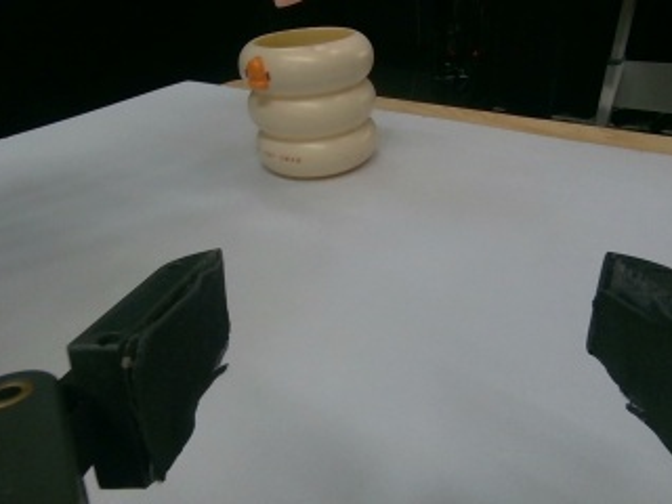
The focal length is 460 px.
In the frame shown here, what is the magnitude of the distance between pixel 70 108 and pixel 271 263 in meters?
0.674

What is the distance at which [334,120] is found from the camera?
339mm

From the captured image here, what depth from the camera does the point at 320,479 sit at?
0.542 feet

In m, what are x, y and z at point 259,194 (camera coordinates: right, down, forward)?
(-0.058, -0.045, 0.357)

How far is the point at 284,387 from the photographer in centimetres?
20.1

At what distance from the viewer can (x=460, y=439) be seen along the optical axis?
171mm

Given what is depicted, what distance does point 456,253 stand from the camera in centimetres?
26.7

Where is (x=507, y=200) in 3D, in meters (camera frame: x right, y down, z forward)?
(0.119, -0.036, 0.311)

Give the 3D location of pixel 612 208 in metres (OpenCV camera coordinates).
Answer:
(0.182, -0.028, 0.289)

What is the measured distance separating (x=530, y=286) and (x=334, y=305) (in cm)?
10.4

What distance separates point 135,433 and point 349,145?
0.312 m

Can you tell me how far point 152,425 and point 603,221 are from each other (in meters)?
0.291

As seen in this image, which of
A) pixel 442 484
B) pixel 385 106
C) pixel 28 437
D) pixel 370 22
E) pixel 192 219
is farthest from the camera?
pixel 370 22

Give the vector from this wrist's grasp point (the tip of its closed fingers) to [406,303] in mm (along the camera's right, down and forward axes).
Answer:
(21, 20, 125)

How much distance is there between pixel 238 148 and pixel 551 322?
32.9 centimetres

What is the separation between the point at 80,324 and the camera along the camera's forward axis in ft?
0.822

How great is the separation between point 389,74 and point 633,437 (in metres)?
1.710

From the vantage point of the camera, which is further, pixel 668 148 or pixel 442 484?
pixel 668 148

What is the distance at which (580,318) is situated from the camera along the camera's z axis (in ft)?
0.699

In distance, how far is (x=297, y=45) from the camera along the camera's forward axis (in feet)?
1.249

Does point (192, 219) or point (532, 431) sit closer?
point (532, 431)

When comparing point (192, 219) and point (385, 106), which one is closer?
point (192, 219)

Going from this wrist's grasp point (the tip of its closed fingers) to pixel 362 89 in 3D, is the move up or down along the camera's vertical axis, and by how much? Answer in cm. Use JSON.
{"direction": "up", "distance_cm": 13.0}

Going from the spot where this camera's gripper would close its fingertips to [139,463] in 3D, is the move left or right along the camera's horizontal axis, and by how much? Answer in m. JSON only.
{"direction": "left", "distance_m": 0.044}

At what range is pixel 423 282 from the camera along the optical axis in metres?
0.249

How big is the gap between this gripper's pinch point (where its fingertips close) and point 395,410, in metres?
0.094

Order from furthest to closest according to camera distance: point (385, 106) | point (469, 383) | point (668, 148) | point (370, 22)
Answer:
point (370, 22) → point (385, 106) → point (668, 148) → point (469, 383)
